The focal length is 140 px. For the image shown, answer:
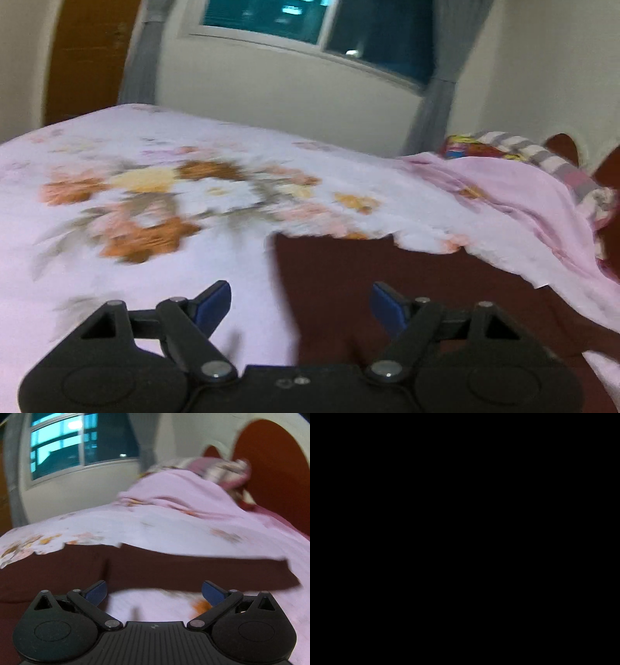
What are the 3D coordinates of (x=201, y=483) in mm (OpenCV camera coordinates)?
(205, -280, 571)

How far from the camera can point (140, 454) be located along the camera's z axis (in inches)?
57.29

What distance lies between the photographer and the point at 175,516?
0.555 meters

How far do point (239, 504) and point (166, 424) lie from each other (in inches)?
62.08

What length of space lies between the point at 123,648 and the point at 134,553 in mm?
298

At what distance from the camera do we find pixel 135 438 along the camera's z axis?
1.361 meters

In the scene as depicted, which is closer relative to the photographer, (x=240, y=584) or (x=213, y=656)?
(x=213, y=656)

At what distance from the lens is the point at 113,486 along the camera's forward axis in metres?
1.601

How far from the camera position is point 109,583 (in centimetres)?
24.9

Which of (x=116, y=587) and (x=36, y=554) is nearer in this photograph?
(x=116, y=587)

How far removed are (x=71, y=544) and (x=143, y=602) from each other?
0.324 m

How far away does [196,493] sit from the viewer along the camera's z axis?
57.3 cm

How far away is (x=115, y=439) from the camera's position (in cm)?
138.8

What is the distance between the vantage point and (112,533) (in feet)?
1.542

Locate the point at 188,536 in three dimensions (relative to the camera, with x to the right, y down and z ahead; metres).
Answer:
(0.097, -0.030, 0.415)

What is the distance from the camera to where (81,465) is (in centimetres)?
139.1

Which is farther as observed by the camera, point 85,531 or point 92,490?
point 92,490

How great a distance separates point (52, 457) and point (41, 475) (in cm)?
27.5

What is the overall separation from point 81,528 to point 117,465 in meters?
1.342

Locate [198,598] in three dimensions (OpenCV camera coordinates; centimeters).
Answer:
(6.9, 8.2, 21.3)

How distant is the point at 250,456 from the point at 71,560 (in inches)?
39.02

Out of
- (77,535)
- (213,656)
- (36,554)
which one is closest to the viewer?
(213,656)

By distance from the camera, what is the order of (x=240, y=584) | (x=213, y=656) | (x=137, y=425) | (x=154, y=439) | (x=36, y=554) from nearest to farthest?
1. (x=213, y=656)
2. (x=240, y=584)
3. (x=36, y=554)
4. (x=137, y=425)
5. (x=154, y=439)
